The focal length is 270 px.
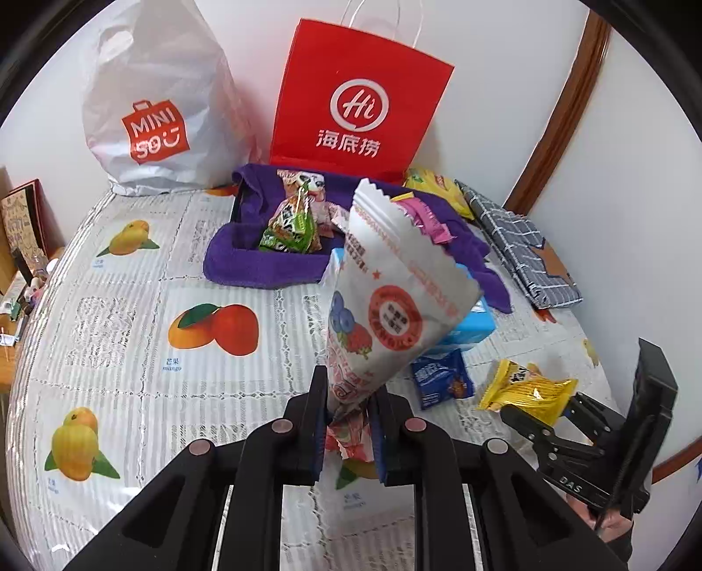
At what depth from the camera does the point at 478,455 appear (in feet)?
0.209

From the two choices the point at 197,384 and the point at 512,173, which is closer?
the point at 197,384

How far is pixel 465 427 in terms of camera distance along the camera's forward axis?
214 mm

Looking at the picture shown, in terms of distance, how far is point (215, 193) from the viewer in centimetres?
33.1

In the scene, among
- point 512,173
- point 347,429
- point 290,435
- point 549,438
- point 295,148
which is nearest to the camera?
point 290,435

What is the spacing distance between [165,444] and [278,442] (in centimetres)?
14.4

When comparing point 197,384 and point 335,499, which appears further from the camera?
point 197,384

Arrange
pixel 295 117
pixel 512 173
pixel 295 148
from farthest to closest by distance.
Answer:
pixel 512 173
pixel 295 148
pixel 295 117

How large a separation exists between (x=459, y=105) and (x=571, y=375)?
55.7cm

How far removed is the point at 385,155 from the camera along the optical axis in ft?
1.225

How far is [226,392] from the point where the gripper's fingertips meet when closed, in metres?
0.109

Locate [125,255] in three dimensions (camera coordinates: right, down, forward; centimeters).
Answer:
(-24.9, -5.6, 22.4)

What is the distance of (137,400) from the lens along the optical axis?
0.493ft

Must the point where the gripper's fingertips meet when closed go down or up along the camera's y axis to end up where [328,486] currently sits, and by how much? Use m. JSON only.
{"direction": "down", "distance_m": 0.090}

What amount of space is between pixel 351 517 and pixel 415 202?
0.337 metres

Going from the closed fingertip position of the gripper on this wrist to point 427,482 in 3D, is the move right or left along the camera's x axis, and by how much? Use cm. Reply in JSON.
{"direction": "right", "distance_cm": 1.9}

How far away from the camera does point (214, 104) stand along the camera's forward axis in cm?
23.2

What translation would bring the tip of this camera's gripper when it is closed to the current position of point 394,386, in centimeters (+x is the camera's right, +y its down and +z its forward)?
(4.2, 3.7, 9.6)

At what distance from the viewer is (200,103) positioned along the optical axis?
21.9 centimetres

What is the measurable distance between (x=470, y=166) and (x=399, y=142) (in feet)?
0.992

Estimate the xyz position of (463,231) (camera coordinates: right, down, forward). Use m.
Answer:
(0.182, -0.115, 0.379)

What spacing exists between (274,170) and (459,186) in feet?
1.407

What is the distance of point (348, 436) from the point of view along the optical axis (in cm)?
11.0

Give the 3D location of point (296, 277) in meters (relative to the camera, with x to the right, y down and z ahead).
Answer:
(-0.048, -0.026, 0.253)

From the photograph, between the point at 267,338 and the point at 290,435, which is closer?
the point at 290,435

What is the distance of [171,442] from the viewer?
0.468ft

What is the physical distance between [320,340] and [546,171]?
76.0 cm
